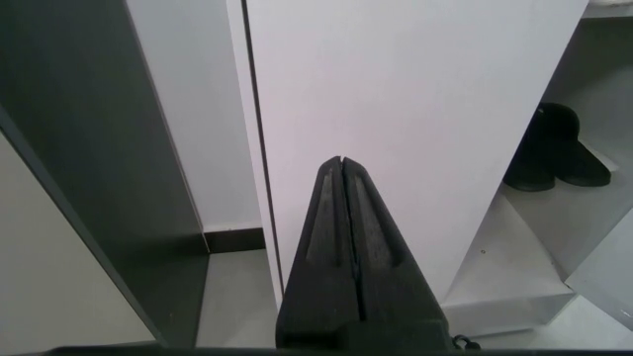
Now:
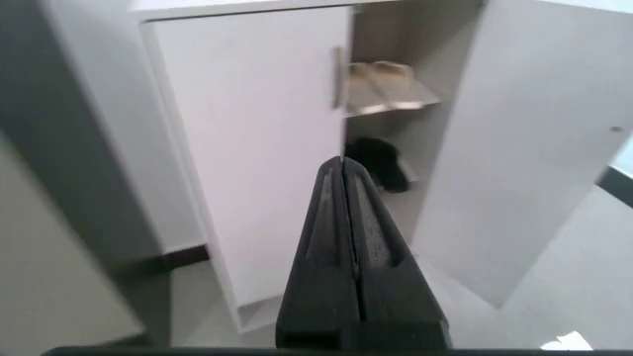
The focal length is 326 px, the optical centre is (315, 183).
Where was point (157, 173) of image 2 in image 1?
[208, 118]
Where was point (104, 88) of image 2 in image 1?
out of view
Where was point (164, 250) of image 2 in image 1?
[206, 228]
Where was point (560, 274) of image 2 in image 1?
out of view
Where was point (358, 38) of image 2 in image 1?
out of view
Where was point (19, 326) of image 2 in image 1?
out of view
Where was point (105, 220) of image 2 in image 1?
[121, 165]
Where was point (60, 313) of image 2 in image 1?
[41, 299]
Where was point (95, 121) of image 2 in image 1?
[128, 18]
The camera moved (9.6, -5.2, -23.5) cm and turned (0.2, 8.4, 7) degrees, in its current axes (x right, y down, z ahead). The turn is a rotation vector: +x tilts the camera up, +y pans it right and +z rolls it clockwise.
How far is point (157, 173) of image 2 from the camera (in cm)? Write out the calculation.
Match in image 1: (208, 118)
Lens distortion: small
Corrected for the turn = (208, 118) rotated by (-0.2, -8.4, -7) degrees = (144, 132)
Parallax in y = 132 - 173 = -41 px
Pixels from centre = 132 - 183 = -51 px
Depth = (focal length * move down - pixels from centre * move ahead) / parallax = (326 * (-5.2) - (-51) * (-23.5)) / (-41) = (-1695.2 - 1198.5) / (-41) = -2893.7 / (-41) = 70.6 cm
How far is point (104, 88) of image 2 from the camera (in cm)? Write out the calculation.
Match in image 1: out of view, so can't triangulate
Depth by eye: about 57.9 cm
